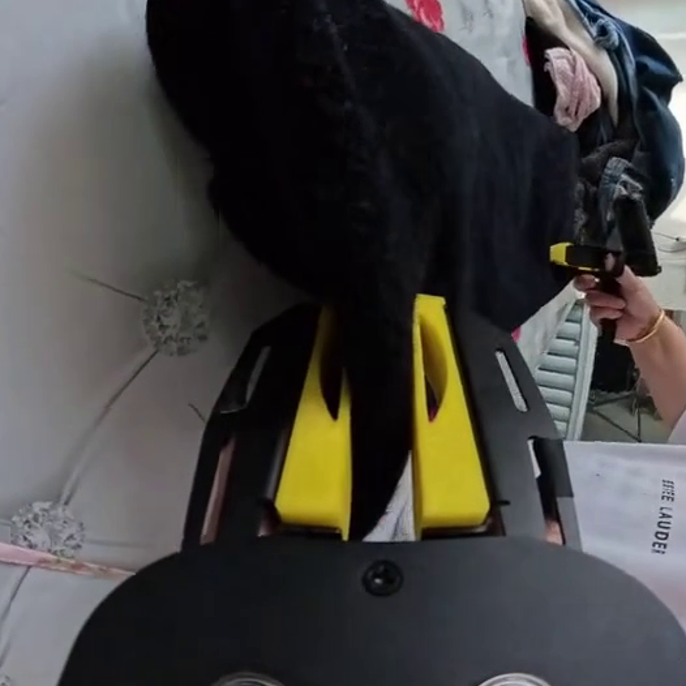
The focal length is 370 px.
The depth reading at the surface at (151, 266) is 19.8 centimetres.
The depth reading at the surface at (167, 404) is 21.9 centimetres.
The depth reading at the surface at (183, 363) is 22.4 centimetres.
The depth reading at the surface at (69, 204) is 15.5 centimetres.
